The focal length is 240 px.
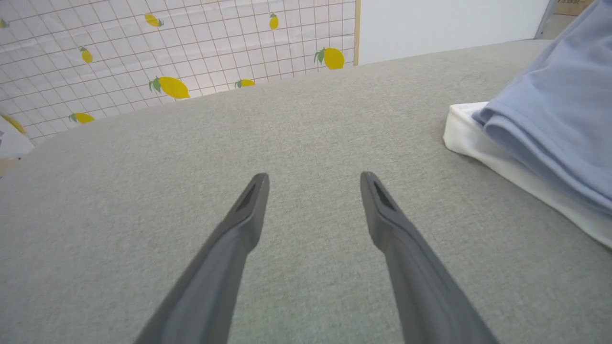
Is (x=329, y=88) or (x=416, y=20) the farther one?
(x=416, y=20)

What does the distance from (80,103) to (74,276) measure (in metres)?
0.897

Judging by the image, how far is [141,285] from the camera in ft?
0.502

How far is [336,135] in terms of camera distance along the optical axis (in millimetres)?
240

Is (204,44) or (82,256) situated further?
(204,44)

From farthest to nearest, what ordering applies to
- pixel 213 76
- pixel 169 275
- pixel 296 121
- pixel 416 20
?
pixel 416 20 → pixel 213 76 → pixel 296 121 → pixel 169 275

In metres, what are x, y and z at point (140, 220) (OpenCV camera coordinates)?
(-0.135, 0.047, 0.188)

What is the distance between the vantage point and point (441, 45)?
1.147 metres

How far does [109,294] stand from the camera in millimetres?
150

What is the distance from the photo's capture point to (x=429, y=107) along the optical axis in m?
0.265

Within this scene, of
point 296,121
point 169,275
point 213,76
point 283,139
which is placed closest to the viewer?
point 169,275

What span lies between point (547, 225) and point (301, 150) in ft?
0.648

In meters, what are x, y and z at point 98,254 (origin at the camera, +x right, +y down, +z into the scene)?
(-0.158, 0.069, 0.171)

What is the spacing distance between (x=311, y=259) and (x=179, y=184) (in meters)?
0.141

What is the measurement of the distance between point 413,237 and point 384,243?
0.012 metres

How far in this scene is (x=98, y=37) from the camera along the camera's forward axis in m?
0.664

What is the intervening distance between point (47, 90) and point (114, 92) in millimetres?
200

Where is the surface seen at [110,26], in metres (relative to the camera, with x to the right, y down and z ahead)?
(-0.572, -0.404, 0.654)

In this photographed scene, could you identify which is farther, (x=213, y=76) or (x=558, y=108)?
(x=213, y=76)

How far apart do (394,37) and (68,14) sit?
1188mm

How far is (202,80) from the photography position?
32.28 inches

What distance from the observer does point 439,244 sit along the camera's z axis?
15.3 cm

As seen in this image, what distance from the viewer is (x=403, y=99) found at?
0.283m
